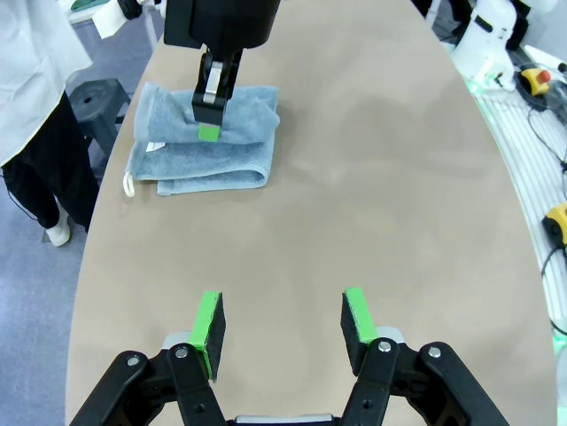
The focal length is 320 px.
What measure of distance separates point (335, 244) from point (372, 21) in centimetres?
54.0

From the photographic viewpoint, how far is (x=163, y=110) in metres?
0.325

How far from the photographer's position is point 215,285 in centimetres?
32.5

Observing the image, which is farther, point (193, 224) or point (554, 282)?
point (554, 282)

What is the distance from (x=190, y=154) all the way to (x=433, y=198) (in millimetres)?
319

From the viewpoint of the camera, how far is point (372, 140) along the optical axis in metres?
0.425

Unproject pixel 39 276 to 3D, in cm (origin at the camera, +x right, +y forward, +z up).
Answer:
(-115.2, 119.6, -27.3)

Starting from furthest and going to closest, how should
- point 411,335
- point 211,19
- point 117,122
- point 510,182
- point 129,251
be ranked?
point 117,122
point 510,182
point 129,251
point 411,335
point 211,19

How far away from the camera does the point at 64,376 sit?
1.005 meters

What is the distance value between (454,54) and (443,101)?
41.8 cm

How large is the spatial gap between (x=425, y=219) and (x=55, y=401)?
1.487 metres

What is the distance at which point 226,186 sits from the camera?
0.380 m

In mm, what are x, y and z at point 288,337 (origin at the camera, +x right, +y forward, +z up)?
(6, 304, -118)

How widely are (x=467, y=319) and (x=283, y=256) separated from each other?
22.4cm

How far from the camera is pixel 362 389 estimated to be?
0.079 meters

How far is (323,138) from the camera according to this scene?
42.4cm

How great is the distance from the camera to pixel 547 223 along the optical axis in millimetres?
514

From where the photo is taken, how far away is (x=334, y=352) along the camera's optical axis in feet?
0.975

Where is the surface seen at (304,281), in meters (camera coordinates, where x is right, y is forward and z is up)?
(0.023, 0.331, -0.066)

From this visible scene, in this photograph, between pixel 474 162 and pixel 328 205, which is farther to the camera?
pixel 474 162

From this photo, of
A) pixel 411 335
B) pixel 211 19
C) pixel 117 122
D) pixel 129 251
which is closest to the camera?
pixel 211 19

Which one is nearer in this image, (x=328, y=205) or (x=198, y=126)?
(x=198, y=126)

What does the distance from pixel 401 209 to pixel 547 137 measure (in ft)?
2.317
